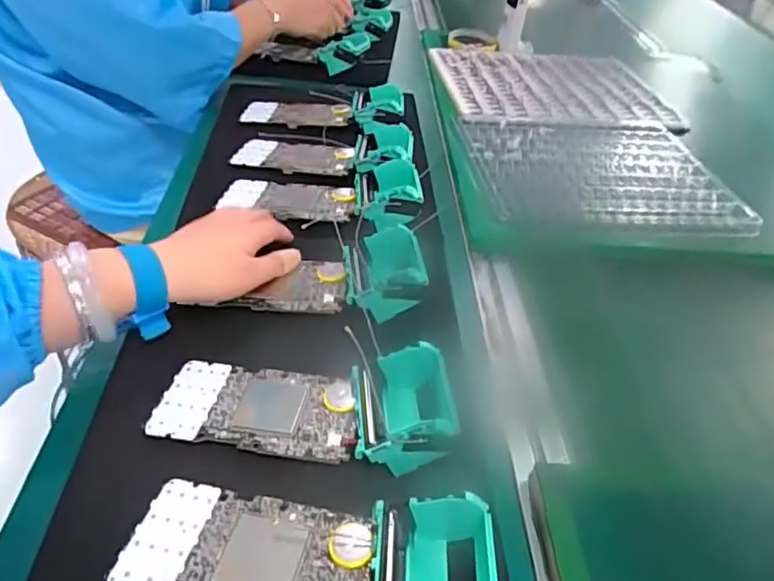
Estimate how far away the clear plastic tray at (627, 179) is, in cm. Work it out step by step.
Edges: (458, 123), (761, 227)
True size ≈ 36.7 cm
Size in pixels = √((761 − 458)² + (227 − 123)²) = 320 px
Focal length ≈ 570 px
Depth = focal length × true size ÷ size in pixels = 570 × 36.7 ÷ 320 = 65.4 cm
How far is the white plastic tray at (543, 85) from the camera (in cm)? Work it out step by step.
Edges: (429, 51), (689, 127)
True size ≈ 40.6 cm
Size in pixels = √((689 − 429)² + (127 − 51)²) = 271 px
Depth = focal length × true size ÷ size in pixels = 570 × 40.6 ÷ 271 = 85.4 cm
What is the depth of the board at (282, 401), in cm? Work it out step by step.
Edges: (143, 429), (454, 407)
True size ≈ 19.8 cm
Size in pixels = √((454 − 143)² + (429 − 407)²) = 312 px
Depth = focal length × true size ÷ size in pixels = 570 × 19.8 ÷ 312 = 36.2 cm
